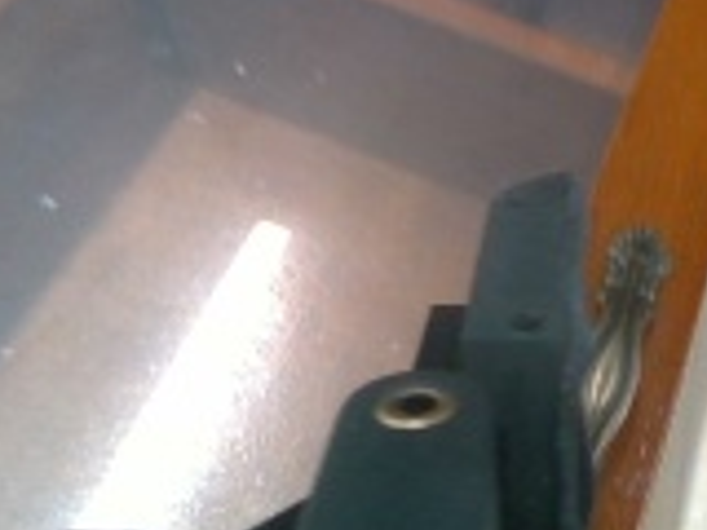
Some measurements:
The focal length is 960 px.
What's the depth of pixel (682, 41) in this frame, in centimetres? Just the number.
17.4
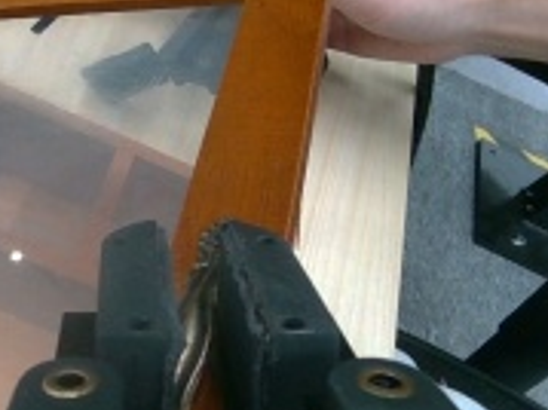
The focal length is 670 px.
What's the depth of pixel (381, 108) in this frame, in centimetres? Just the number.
44.9
